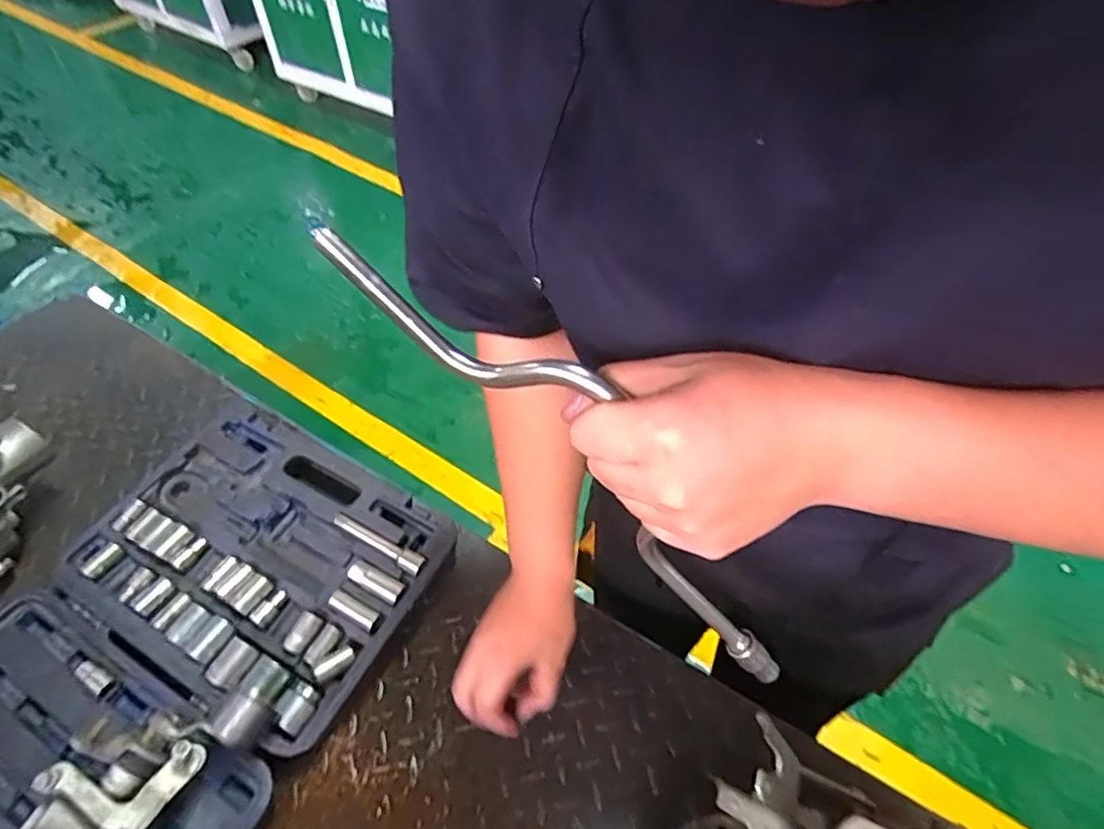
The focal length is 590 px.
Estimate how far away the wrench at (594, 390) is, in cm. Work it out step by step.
Edge pixels: (316, 226), (777, 681)
Actual span parallel to the image plane ≈ 36.3 cm
Span in pixels = √((777 - 316)² + (681 - 226)²) = 648 px
Distance from the camera = focal length · actual span / span in pixels = 590 · 36.3 / 648 = 33.1 cm
